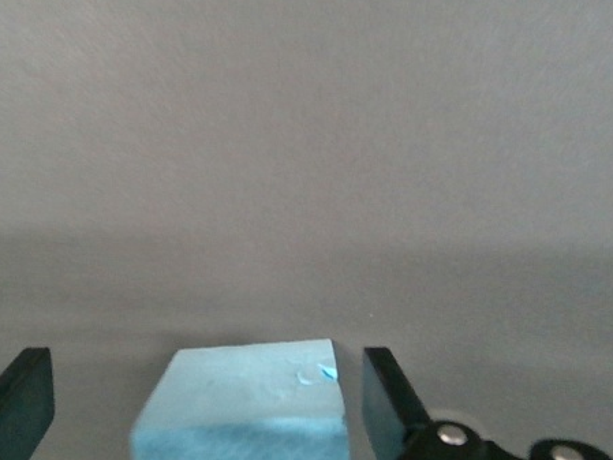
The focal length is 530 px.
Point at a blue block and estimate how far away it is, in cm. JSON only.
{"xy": [249, 423], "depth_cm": 13.5}
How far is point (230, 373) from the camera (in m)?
0.17
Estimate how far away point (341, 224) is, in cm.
19.3
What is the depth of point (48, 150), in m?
0.20
